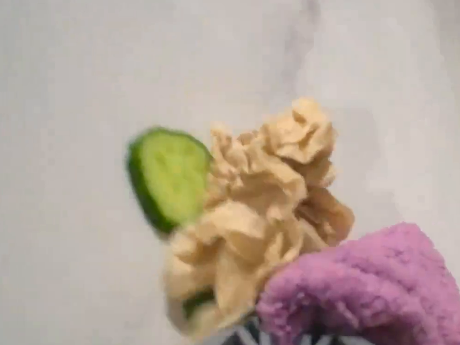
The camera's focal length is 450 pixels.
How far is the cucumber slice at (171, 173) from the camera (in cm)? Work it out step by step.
Real size: about 2.7 cm
Opposite edges: (148, 128), (194, 218)
Size in pixels = sqrt((194 - 148)^2 + (218 - 128)^2) = 101 px
Depth = focal length * real size / size in pixels = 450 * 2.7 / 101 = 12.0 cm
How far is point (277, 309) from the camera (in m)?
0.100
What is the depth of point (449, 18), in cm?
45.3
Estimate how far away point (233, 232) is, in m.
0.113
